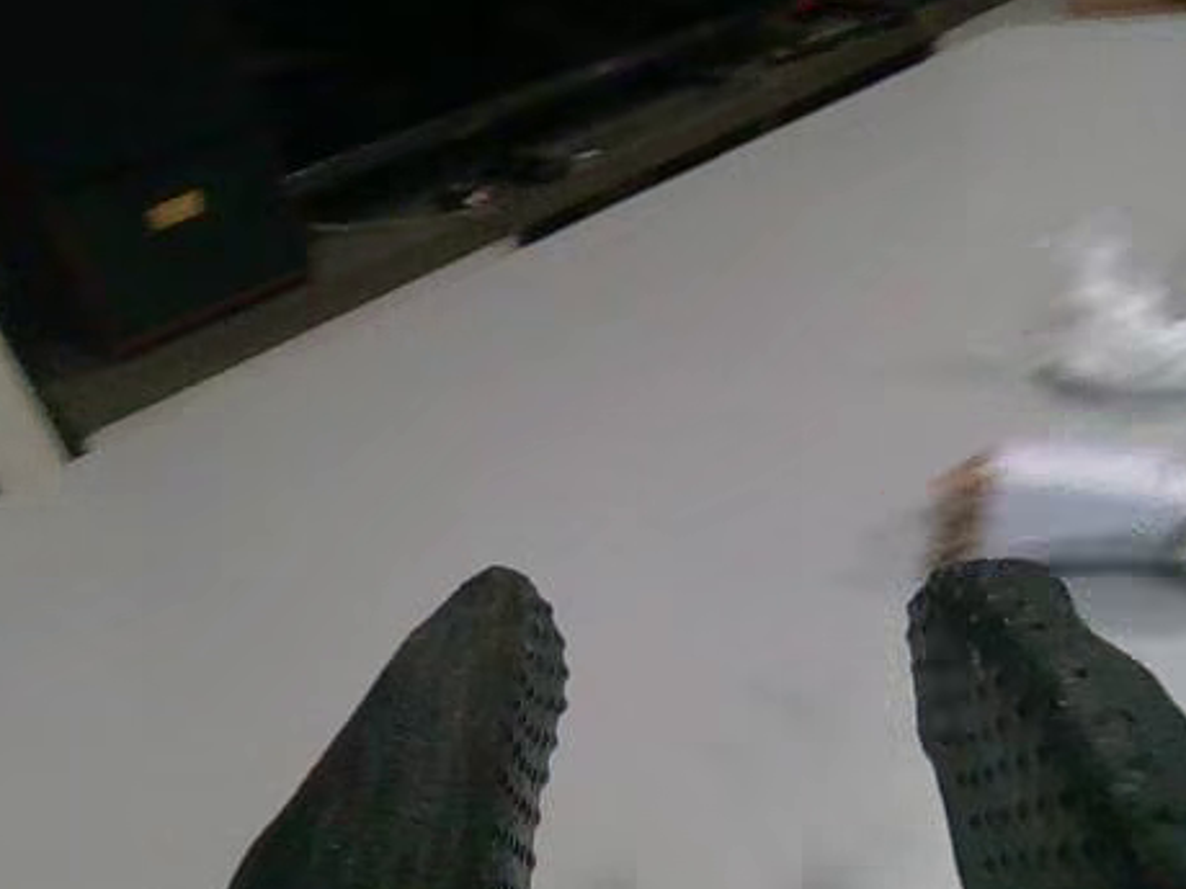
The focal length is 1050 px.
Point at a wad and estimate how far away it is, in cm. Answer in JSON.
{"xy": [1089, 506], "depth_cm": 28.2}
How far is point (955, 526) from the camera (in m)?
0.31
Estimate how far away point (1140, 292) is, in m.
0.42
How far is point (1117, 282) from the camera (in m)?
0.44
